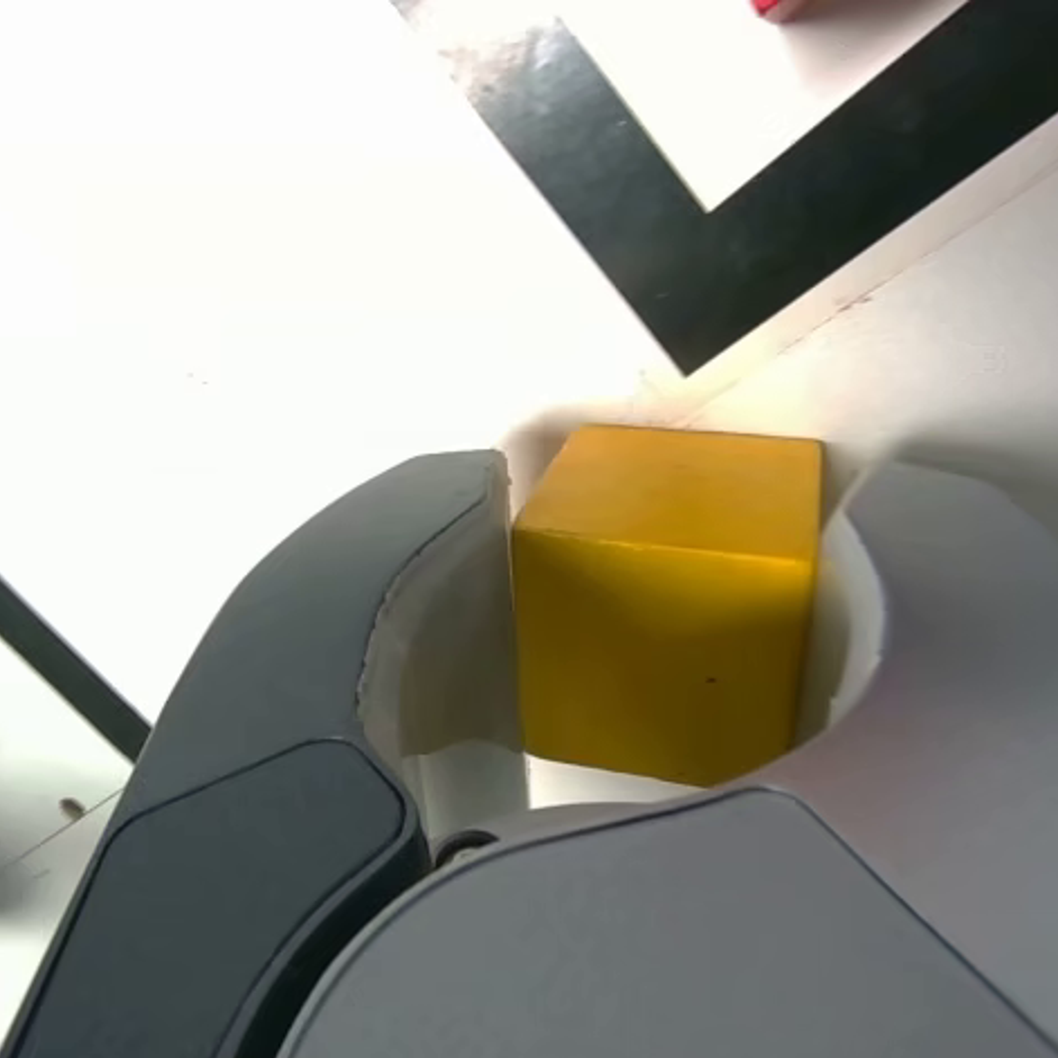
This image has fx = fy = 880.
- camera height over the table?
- 14.0 cm
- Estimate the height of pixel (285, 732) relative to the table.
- 8.9 cm
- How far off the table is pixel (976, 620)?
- 6.4 cm
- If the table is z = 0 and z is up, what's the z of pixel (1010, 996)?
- 10.1 cm
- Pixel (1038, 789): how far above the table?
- 8.5 cm
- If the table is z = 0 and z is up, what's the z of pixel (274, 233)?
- 0.0 cm
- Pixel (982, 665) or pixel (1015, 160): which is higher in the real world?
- pixel (982, 665)
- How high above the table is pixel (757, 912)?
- 10.0 cm
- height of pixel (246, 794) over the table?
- 9.6 cm
